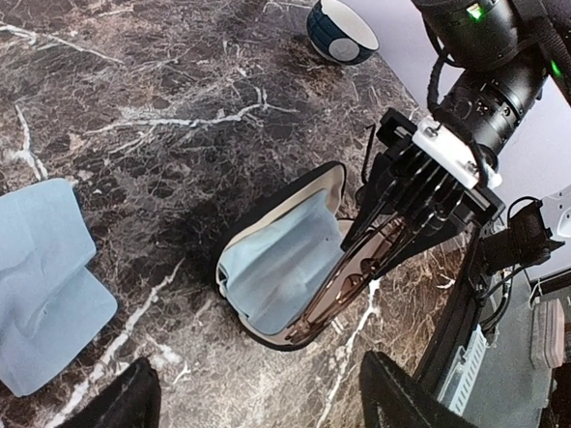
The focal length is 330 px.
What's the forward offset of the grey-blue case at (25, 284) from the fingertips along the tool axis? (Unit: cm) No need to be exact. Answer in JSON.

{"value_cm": 6}

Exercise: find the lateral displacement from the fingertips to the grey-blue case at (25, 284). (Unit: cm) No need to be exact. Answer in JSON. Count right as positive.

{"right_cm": -14}

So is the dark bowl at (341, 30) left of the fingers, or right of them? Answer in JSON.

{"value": "right"}

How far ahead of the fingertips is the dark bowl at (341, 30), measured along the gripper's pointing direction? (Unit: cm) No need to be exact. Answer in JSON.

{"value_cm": 38}

